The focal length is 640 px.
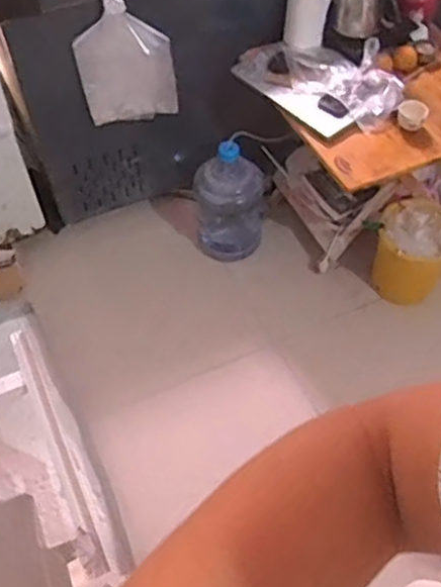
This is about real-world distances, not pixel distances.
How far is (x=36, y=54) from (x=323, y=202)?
966 mm

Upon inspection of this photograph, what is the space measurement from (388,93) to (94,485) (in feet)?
4.334

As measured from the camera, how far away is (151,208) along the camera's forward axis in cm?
232.9

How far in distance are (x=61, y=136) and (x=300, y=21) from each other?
761mm

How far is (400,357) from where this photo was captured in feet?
6.836

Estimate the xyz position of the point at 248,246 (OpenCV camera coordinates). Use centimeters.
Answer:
(9.5, -16.0, 219.2)

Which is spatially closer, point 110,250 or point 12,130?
point 12,130

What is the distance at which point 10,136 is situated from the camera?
71.04 inches

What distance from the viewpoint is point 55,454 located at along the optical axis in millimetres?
1369

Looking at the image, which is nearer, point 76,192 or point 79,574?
point 79,574

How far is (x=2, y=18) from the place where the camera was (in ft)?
5.201

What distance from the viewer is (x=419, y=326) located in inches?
79.81

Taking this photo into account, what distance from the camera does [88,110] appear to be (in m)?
1.857

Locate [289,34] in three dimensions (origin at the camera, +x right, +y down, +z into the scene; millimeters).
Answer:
(201, -743, 1897)

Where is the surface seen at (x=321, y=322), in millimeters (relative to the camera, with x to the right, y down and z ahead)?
(341, 100, 2159)

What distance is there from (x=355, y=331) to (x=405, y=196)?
46.8 cm

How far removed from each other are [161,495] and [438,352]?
1.011 metres

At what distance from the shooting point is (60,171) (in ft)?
6.623

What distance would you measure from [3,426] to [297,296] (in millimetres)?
1016

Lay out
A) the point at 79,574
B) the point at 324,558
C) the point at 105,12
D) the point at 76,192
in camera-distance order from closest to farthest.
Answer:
the point at 324,558
the point at 79,574
the point at 105,12
the point at 76,192

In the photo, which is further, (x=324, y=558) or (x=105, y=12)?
(x=105, y=12)

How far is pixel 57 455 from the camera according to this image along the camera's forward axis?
4.494ft

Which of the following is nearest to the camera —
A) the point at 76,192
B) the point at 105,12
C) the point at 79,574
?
the point at 79,574
